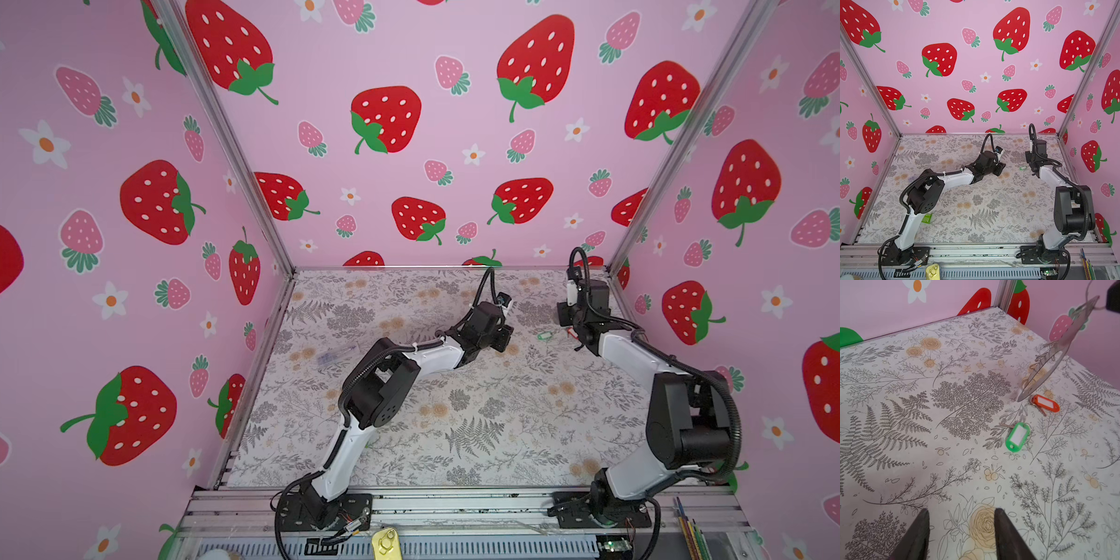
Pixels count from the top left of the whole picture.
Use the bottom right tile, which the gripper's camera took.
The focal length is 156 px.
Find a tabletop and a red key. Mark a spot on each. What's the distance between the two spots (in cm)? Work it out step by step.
Tabletop: at (867, 425), depth ≈ 20.3 cm
Red key: at (1046, 406), depth ≈ 26.3 cm
Difference across the image ≈ 26.6 cm
Depth difference = 26.3 - 20.3 = 6.0 cm
Straight-line distance = √(difference across the image² + depth difference²) = √(26.6² + 6.0²) = 27.3 cm
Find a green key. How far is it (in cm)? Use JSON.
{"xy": [1018, 437], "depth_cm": 22.2}
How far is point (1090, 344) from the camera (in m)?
0.378
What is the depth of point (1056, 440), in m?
0.236
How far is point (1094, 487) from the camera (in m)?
0.207
